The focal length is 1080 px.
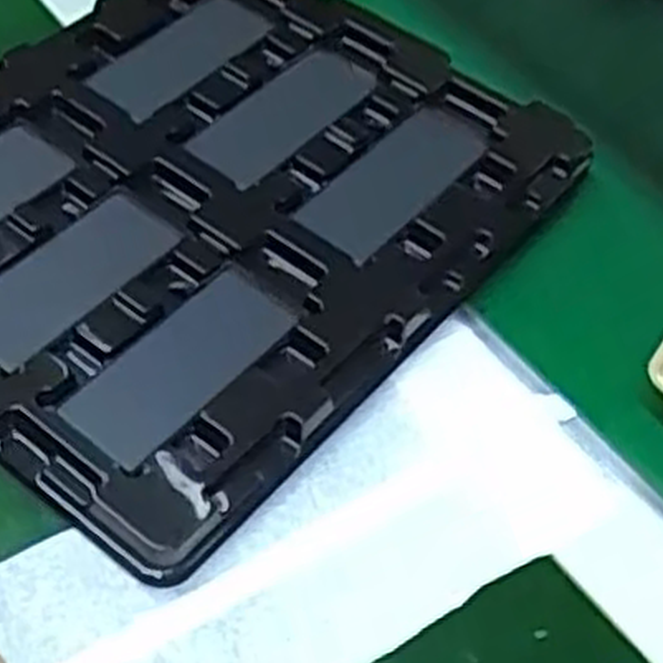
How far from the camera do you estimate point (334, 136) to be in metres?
0.472

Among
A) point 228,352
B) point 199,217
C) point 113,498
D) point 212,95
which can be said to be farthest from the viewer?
point 212,95

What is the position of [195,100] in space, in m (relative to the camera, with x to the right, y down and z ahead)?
(-0.060, -0.102, 0.479)

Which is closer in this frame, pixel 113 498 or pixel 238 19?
pixel 113 498

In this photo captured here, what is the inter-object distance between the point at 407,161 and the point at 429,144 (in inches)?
0.59

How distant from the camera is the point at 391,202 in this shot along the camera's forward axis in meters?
0.450

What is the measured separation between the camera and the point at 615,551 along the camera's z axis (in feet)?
1.239

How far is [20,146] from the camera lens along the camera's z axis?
17.34 inches

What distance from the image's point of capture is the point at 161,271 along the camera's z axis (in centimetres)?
41.0

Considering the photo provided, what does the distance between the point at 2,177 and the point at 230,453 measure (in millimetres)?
152

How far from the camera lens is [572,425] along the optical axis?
417 millimetres

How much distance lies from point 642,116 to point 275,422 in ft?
1.312

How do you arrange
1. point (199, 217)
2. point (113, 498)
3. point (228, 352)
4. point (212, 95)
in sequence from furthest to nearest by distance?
point (212, 95), point (199, 217), point (228, 352), point (113, 498)

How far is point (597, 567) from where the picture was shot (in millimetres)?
374

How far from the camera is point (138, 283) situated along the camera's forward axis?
404 mm

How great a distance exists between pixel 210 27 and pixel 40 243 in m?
0.156

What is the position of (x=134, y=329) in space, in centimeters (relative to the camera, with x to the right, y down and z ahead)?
(-7.3, -0.1, 39.5)

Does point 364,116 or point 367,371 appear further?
point 364,116

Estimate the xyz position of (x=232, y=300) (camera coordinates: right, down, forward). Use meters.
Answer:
(-0.037, -0.012, 0.404)

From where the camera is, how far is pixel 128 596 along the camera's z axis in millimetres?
338

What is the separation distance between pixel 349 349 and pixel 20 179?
0.483 ft

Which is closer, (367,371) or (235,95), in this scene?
(367,371)

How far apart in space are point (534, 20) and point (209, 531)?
420mm
